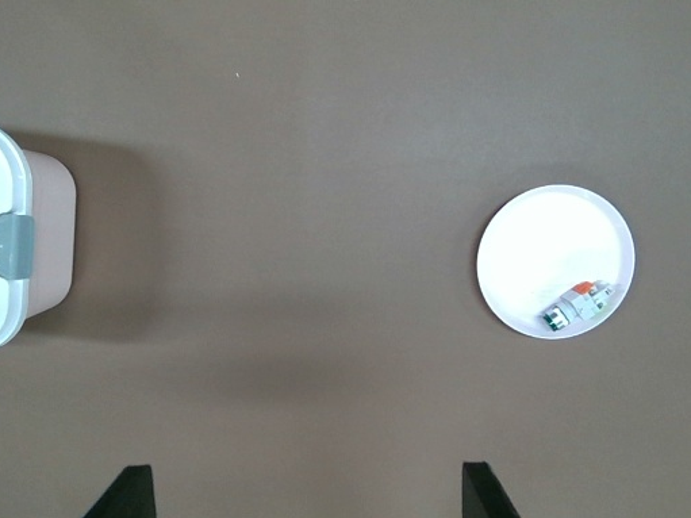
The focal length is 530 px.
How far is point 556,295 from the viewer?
64.0 cm

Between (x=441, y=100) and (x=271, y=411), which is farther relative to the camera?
(x=271, y=411)

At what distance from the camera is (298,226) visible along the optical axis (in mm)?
655

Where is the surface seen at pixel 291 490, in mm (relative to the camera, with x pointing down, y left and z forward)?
(311, 73, 688)

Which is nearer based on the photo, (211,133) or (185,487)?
(211,133)

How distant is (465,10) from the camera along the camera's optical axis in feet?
2.037

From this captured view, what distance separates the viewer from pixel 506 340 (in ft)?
2.143

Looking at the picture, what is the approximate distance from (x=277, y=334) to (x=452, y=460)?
0.281m

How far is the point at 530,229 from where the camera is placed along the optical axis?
63.4cm

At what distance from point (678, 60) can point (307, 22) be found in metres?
0.433

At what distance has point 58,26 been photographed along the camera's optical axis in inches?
25.53

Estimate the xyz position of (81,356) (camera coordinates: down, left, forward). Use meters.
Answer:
(0.130, 0.352, 0.687)

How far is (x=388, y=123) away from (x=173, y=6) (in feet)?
0.968

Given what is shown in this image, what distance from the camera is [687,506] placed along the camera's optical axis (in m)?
0.660

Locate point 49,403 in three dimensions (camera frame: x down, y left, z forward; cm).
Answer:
(19.7, 40.4, 69.6)

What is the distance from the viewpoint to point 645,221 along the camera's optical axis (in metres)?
0.631

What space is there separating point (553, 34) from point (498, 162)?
0.158 m

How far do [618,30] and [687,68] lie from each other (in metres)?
0.091

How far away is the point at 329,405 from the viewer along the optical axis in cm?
67.4

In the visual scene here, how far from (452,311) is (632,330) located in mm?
223
